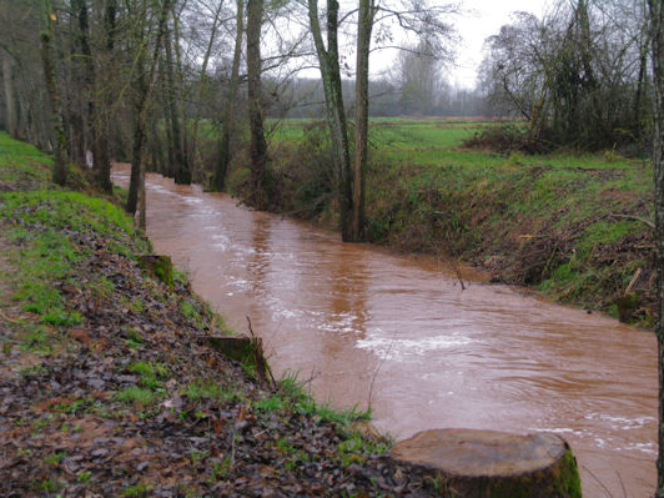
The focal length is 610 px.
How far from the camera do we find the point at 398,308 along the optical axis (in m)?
11.7

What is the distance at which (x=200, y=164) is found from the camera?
35109 mm

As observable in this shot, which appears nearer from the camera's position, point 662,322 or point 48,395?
point 662,322

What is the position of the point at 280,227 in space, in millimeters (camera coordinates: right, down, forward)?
(-1913, -783, 22426)

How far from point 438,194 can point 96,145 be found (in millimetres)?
11634

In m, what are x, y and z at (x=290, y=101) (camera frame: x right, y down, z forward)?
(-1.52, -5.34, 22.04)

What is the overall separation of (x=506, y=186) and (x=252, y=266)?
24.2 feet

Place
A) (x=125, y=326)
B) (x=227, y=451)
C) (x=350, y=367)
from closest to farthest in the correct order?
1. (x=227, y=451)
2. (x=125, y=326)
3. (x=350, y=367)

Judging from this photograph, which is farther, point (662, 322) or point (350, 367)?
point (350, 367)

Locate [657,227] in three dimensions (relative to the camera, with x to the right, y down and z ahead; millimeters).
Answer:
(1875, -122, 3520)

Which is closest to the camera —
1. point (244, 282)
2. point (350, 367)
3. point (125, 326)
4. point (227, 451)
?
point (227, 451)

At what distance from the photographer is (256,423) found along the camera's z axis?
4.92 m

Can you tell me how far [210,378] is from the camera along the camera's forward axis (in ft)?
20.2

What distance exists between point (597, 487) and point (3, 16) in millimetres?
25961

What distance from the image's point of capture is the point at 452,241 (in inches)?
670

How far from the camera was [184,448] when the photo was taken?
172 inches

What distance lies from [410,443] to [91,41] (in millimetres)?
17786

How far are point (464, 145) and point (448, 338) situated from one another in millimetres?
16175

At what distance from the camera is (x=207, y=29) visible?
2199cm

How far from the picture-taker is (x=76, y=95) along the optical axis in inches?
955

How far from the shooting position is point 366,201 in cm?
2057

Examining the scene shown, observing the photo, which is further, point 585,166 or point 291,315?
point 585,166

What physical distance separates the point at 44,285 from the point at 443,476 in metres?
5.61
